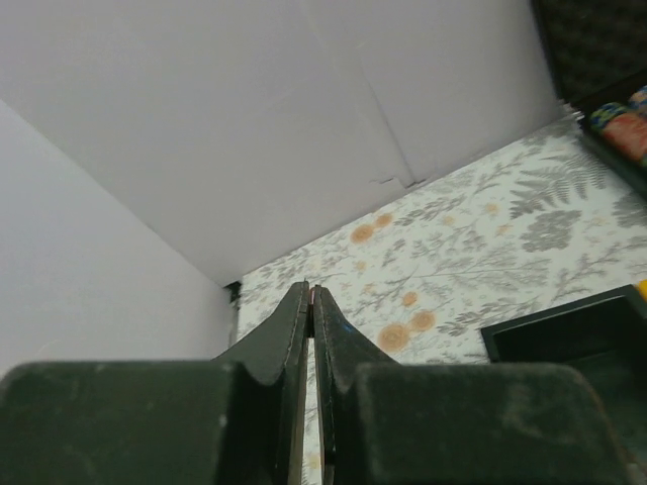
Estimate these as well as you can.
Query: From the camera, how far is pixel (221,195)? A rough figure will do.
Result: about 626 millimetres
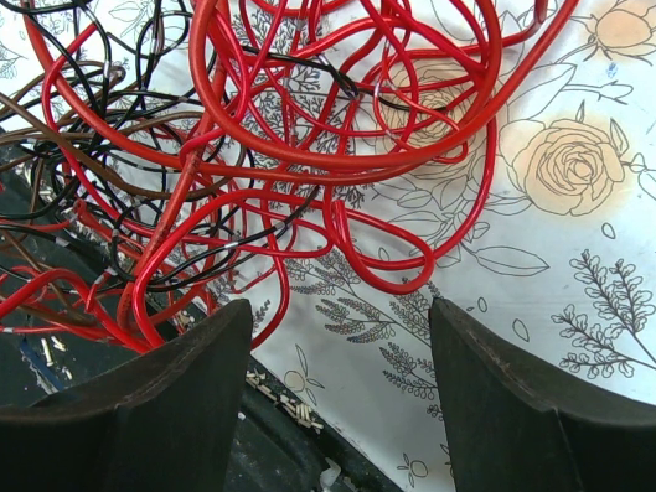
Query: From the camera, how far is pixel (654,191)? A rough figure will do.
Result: about 124 millimetres
